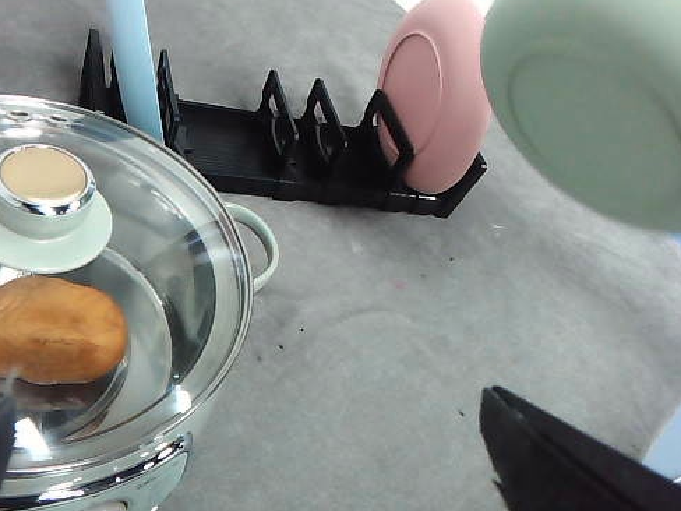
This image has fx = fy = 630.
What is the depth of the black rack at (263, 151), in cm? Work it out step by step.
Real size ≈ 12.3 cm
Edge pixels: (306, 200), (327, 91)
Size in the image = √((327 − 306)² + (200 − 91)²) = 111 px
Distance = focal length × real size ÷ size in the image = 630 × 12.3 ÷ 111 = 69.8 cm
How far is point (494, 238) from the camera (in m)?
0.73
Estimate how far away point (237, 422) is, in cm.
46.8
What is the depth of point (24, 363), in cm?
36.1
